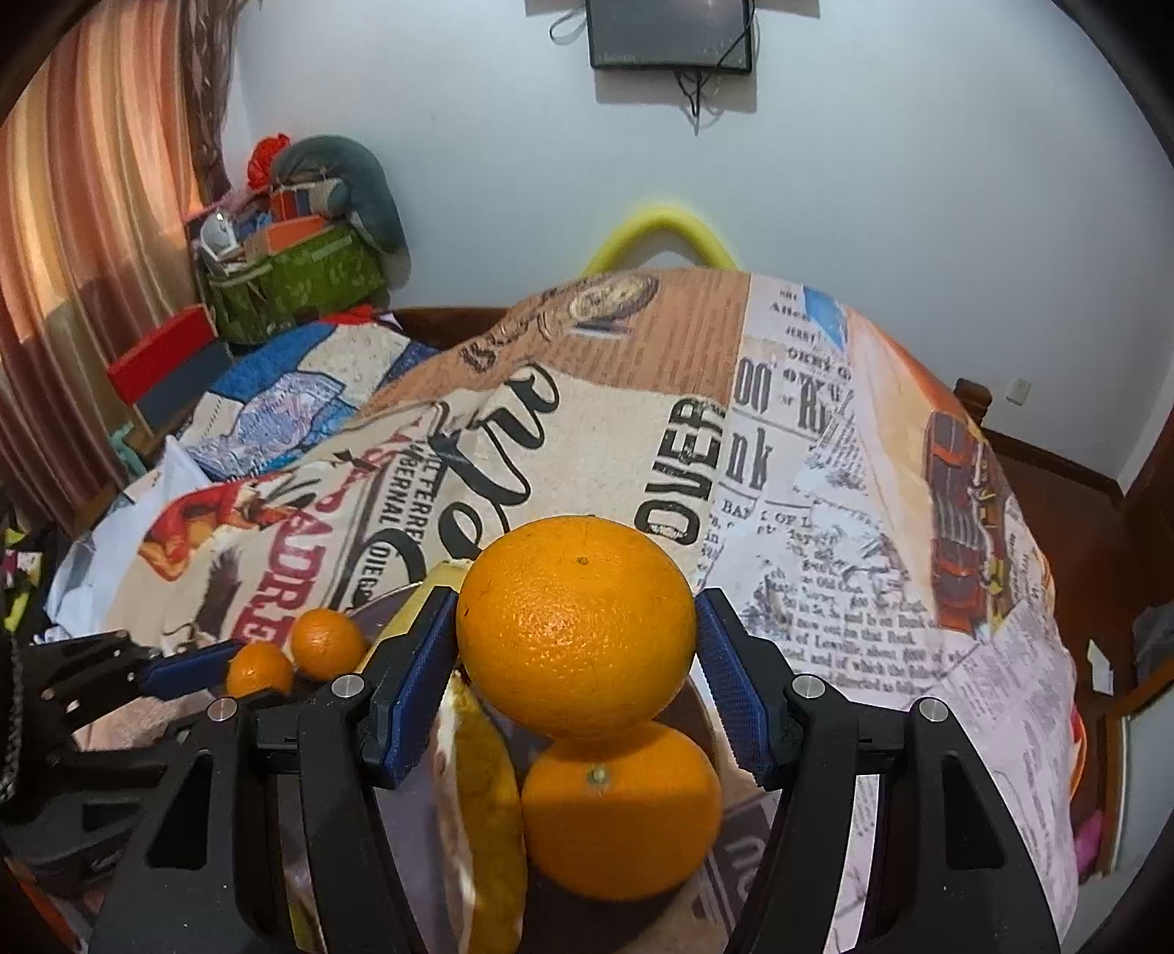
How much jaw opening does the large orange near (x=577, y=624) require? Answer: 5.8 centimeters
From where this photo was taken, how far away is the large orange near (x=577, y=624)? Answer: 9.5 centimeters
